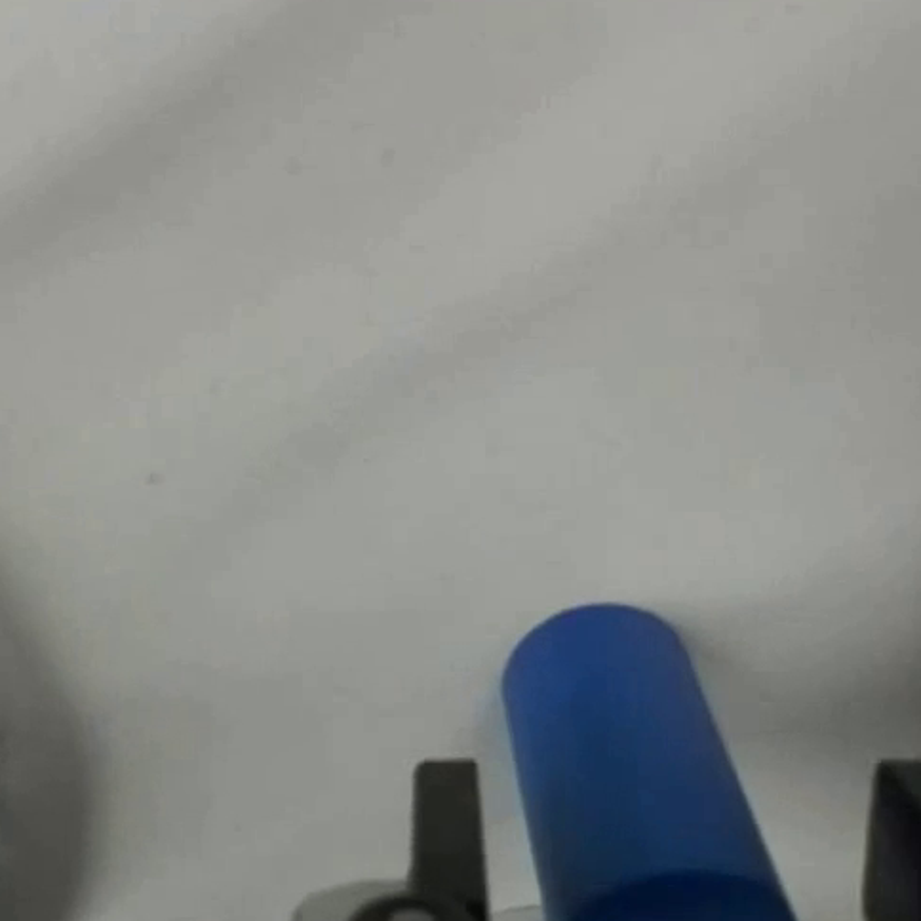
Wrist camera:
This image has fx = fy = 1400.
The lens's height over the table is 17 centimeters.
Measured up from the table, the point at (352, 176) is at 0 centimeters.
